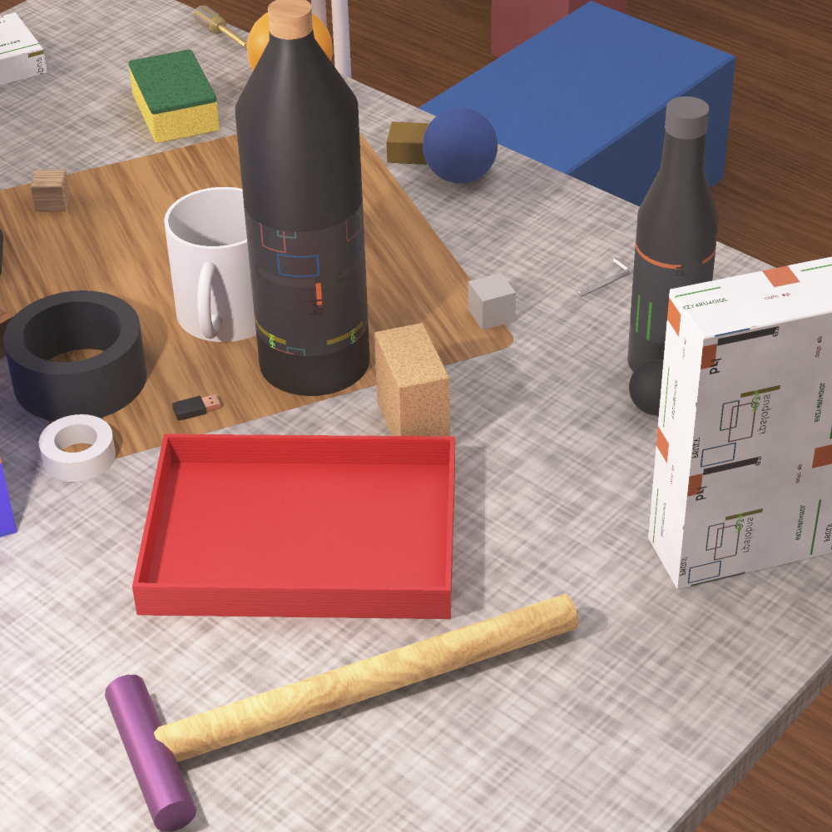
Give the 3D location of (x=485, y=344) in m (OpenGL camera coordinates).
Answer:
(0.056, 0.057, -1.485)

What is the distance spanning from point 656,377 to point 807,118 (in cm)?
223.2

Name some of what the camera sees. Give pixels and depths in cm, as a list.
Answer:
- box (412, 383): 134.1 cm
- block (492, 301): 148.5 cm

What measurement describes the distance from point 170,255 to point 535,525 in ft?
1.23

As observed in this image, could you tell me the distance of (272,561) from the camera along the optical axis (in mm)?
1302

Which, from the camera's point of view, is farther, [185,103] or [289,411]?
[185,103]

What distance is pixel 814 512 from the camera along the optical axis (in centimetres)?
126.7

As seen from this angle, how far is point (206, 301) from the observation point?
56.19 inches

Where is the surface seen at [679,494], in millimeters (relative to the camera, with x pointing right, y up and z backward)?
(175, -52, -1233)

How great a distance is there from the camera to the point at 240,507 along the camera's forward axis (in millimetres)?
1343

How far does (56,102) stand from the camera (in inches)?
70.07

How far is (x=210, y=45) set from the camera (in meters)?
1.86

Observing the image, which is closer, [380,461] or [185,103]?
[380,461]

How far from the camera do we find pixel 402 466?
4.507ft

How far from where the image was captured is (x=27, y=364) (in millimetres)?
1402

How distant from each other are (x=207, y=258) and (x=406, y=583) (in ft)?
1.07

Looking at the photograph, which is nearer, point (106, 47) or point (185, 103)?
point (185, 103)

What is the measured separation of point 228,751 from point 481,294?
471mm
